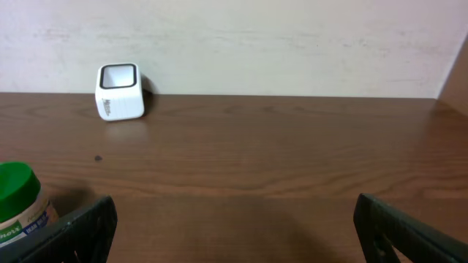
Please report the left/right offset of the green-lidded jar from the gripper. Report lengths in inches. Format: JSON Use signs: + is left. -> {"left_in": 7.2}
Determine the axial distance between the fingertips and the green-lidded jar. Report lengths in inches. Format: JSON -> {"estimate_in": 3.4}
